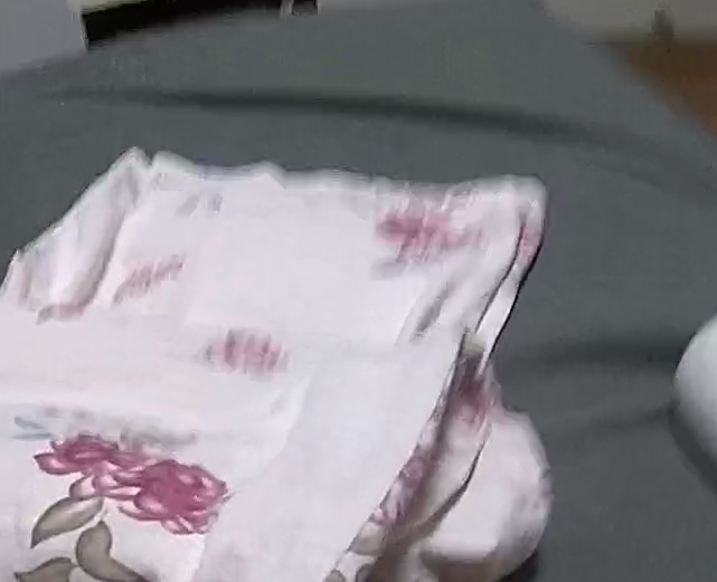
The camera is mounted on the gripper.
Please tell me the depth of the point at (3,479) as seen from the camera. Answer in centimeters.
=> 14.7 centimeters
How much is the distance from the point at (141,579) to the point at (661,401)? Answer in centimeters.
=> 20.4 centimeters
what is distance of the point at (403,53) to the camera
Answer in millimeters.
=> 584 millimeters
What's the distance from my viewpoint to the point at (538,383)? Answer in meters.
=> 0.283 meters
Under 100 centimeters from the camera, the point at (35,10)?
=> nope
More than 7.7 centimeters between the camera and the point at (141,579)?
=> yep
